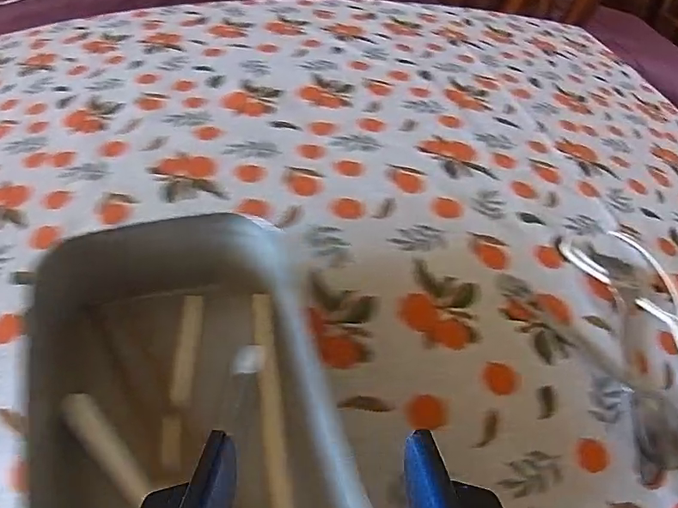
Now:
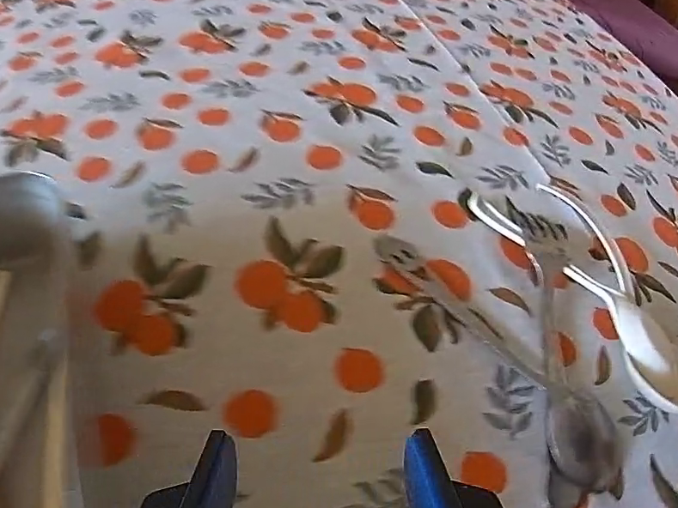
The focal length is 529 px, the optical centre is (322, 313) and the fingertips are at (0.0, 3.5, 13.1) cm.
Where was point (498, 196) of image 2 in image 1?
[582, 241]
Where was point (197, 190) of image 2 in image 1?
[350, 232]
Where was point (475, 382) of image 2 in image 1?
[580, 387]
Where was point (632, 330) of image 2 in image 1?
out of view
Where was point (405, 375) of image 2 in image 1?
[532, 382]
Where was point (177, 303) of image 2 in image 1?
[355, 326]
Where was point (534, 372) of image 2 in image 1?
[622, 380]
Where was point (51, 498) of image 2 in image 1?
[275, 483]
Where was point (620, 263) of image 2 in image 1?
out of view
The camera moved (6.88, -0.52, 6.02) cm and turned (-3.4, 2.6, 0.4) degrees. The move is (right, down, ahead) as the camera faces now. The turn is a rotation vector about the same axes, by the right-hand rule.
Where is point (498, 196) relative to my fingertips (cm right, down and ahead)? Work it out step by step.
In image 1: (582, 241)
Lens distortion: too large to triangulate
Estimated depth ≈ 30.0 cm
Right of the camera ≈ 10.6 cm
Down from the camera ≈ -7.1 cm
Offset = (right, down, depth) - fingertips = (10.6, -7.1, 30.0) - (0.0, 3.5, 13.1) = (10.6, -10.6, 16.9) cm
Would closing now pinch that exact spot? no
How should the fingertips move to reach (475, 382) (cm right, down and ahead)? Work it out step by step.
In image 1: (580, 387)
Lens distortion: too large to triangulate
Estimated depth ≈ 22.5 cm
Right of the camera ≈ 6.7 cm
Down from the camera ≈ 3.0 cm
Offset = (right, down, depth) - fingertips = (6.7, 3.0, 22.5) - (0.0, 3.5, 13.1) = (6.7, -0.5, 9.4) cm
Would closing now pinch that exact spot? no
